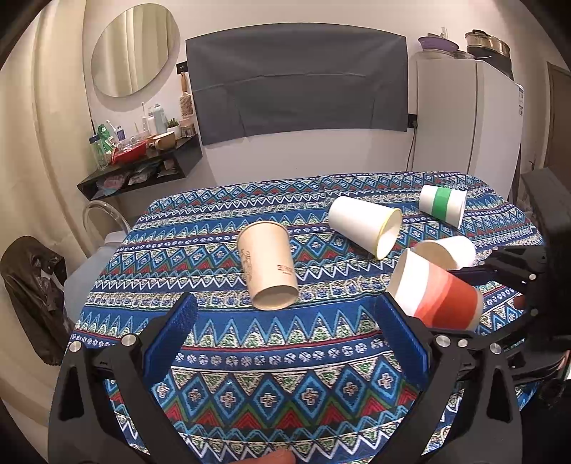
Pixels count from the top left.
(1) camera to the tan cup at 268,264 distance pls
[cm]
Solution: The tan cup at 268,264 sits about 22.3 cm away.
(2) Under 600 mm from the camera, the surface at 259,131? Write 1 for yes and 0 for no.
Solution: 0
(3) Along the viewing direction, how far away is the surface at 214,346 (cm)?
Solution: The camera is 20.3 cm from the surface at 214,346.
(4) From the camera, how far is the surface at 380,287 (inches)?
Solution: Its depth is about 9.8 in.
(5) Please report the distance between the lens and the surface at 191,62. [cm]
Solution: The depth is 77.7 cm.
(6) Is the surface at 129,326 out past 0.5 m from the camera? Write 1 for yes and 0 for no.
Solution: 0
